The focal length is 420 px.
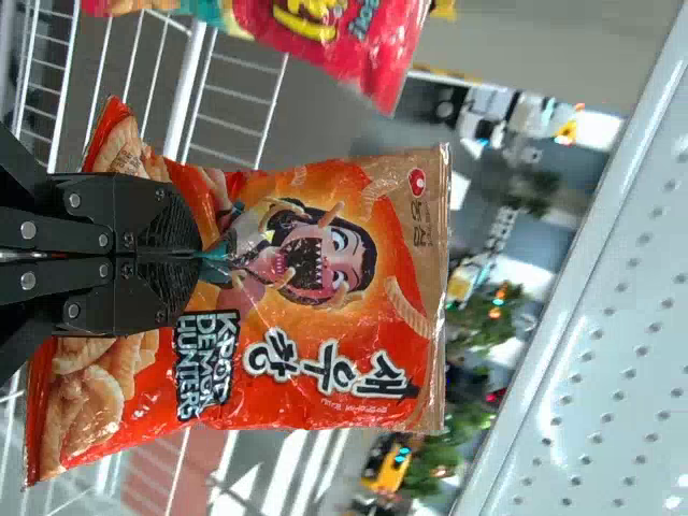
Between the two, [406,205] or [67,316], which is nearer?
[67,316]

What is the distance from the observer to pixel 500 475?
291 mm

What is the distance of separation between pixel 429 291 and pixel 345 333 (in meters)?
0.052

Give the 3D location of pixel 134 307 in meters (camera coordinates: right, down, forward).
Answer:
(-0.073, 0.019, 0.146)

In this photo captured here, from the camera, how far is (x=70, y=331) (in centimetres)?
12.8

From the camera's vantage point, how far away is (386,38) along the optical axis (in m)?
0.282

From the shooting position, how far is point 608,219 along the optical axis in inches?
9.98

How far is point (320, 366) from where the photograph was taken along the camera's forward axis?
8.69 inches

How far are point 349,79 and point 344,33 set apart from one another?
0.100 ft

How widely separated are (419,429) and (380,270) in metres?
0.102

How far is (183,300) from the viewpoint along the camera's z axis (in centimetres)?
17.9

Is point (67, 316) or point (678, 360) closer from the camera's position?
point (67, 316)

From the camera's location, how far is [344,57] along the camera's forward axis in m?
0.285

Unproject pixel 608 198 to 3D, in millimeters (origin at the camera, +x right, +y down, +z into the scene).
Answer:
(160, -34, 253)

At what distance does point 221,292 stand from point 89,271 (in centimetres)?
8.2

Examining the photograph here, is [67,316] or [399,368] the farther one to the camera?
[399,368]

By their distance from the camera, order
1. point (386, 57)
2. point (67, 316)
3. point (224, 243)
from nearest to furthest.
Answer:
point (67, 316) → point (224, 243) → point (386, 57)

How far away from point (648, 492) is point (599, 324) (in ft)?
0.355

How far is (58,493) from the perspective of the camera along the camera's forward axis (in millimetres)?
450

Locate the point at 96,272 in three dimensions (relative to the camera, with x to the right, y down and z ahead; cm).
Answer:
(-7.6, 0.6, 12.9)

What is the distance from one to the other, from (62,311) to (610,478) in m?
0.316

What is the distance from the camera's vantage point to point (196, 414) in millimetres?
203

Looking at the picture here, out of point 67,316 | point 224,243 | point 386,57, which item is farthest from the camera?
point 386,57
